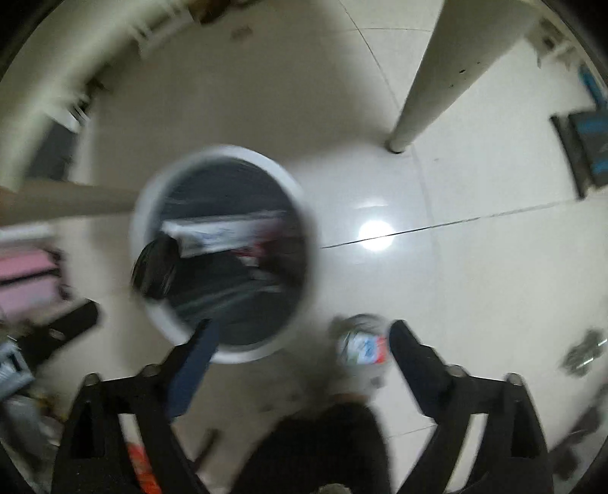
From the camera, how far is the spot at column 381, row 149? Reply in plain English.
37.1 cm from the camera.
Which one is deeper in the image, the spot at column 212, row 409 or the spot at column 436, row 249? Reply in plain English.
The spot at column 212, row 409, I'd say.
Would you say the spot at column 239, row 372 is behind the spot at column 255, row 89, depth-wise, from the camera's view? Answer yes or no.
yes
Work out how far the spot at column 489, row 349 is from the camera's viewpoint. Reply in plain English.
I'd estimate 36.9 cm.
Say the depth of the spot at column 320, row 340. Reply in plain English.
45.0 cm.
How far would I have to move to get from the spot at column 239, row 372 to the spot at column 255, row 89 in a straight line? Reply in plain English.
About 62.3 cm.
